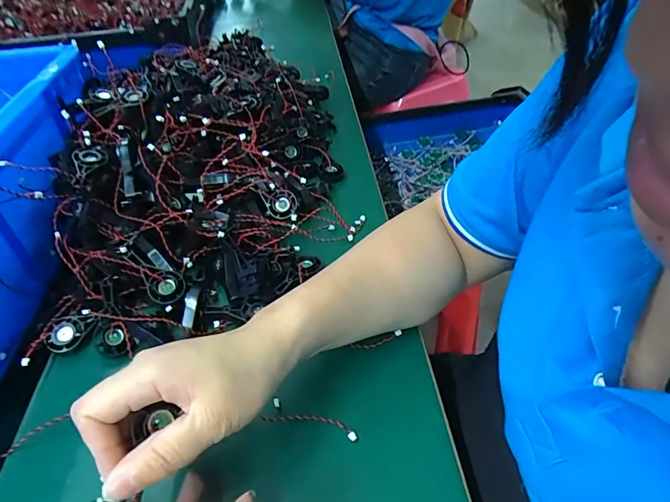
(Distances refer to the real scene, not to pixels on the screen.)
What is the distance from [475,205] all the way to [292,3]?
105.4 cm

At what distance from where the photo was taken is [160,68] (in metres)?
0.51

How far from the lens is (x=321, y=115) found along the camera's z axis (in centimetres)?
60.5

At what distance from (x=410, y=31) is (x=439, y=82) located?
0.23m

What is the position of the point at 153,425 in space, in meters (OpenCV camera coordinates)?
(-0.095, 0.091, 0.222)

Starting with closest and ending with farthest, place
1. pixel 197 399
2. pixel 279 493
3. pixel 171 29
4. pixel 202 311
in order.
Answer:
pixel 197 399, pixel 279 493, pixel 202 311, pixel 171 29

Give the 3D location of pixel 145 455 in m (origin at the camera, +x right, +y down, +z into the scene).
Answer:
(-0.091, 0.098, 0.205)

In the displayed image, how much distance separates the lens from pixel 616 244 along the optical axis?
0.649 ft

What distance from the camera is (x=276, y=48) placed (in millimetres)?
846

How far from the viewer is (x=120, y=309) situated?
1.139 feet

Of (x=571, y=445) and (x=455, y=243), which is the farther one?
(x=455, y=243)

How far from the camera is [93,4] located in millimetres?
732

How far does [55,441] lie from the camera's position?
0.907ft

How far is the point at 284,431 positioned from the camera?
0.981 feet

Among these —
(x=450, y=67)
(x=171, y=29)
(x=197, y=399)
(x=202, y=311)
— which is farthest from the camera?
(x=450, y=67)

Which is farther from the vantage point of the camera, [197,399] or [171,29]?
[171,29]

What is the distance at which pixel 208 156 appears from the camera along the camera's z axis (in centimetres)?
42.8

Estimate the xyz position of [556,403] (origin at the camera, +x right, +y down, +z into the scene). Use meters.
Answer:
(0.109, 0.076, 0.229)

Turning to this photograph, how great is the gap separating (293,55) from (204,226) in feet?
2.06

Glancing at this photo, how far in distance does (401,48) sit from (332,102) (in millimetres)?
628

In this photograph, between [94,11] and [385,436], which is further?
[94,11]

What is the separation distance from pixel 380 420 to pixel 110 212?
282 millimetres
